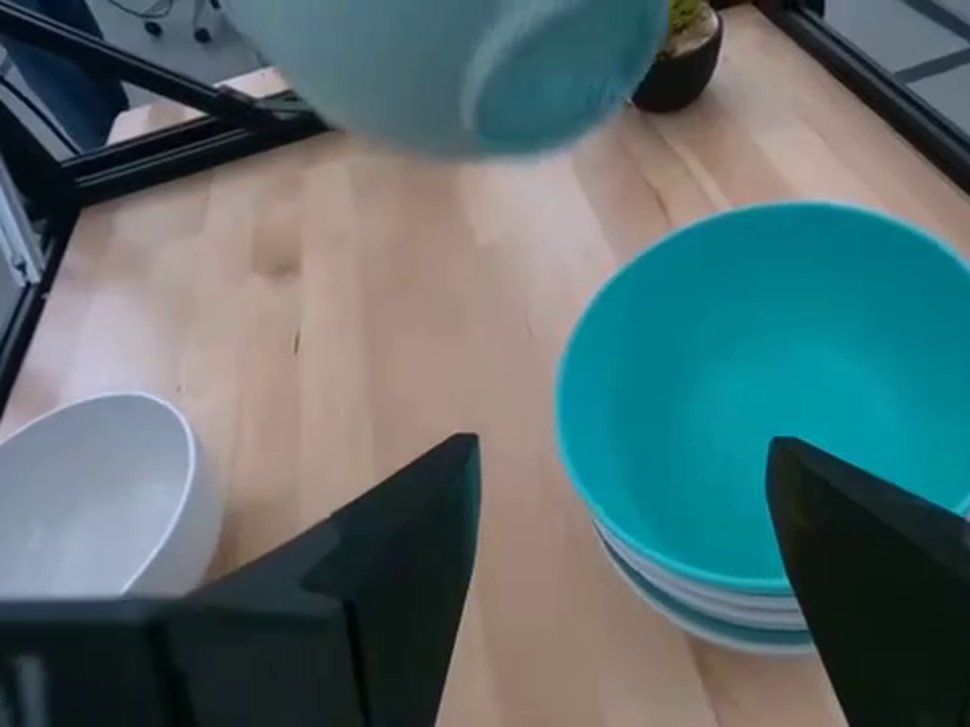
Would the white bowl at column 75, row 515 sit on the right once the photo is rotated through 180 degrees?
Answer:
yes
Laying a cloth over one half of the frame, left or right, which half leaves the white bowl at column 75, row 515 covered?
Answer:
left
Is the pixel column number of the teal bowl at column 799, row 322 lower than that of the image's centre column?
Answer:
no
